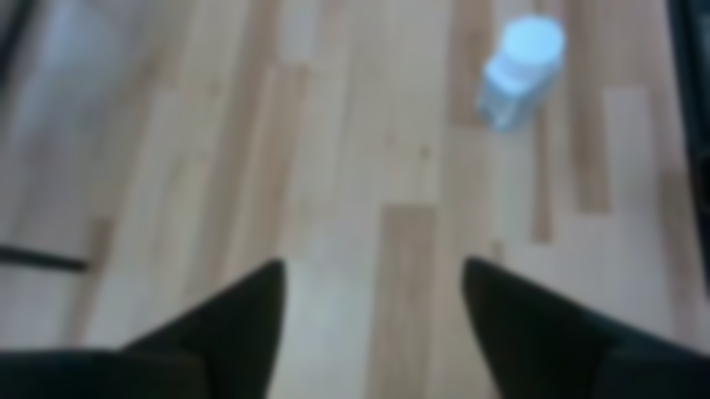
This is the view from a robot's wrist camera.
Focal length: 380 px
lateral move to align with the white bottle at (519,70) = 112 mm to the right
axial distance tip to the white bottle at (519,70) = 177 mm
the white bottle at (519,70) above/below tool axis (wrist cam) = 57 mm up
